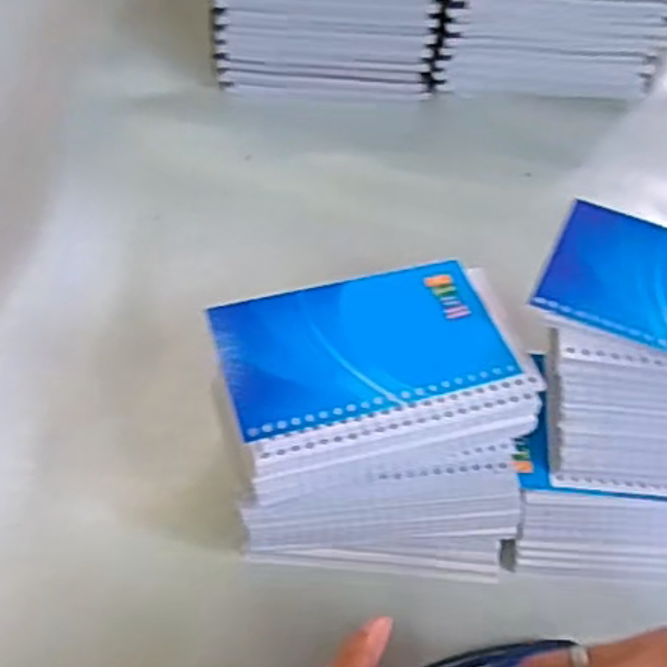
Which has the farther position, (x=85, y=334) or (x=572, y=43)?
(x=572, y=43)

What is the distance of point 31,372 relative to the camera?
49.9 centimetres

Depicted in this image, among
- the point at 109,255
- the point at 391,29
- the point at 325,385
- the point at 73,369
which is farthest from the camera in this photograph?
the point at 391,29

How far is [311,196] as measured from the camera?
23.76 inches

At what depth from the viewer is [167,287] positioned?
0.557m

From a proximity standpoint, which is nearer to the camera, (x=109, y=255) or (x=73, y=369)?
(x=73, y=369)

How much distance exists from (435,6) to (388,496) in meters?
0.363

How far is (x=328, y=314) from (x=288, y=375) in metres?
0.042

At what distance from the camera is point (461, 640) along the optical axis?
1.372 ft

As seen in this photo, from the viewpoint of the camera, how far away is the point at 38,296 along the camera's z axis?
1.748 feet

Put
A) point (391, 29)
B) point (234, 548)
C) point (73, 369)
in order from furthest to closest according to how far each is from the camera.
1. point (391, 29)
2. point (73, 369)
3. point (234, 548)

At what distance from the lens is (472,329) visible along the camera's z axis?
0.412 metres

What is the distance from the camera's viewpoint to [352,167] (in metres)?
0.616

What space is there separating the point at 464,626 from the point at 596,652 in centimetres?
12.6

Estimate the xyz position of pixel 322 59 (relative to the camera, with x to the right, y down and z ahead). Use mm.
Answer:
(-8, -197, 640)

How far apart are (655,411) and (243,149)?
1.180ft

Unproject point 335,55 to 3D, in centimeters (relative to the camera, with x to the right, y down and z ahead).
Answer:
(0.2, -19.9, 63.7)

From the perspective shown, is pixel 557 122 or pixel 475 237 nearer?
pixel 475 237

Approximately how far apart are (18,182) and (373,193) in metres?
0.235

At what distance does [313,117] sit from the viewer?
2.146 feet

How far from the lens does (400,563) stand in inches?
16.78

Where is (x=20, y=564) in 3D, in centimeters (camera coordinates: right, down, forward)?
(-15.6, 11.6, 43.1)

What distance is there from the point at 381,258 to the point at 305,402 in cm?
20.8
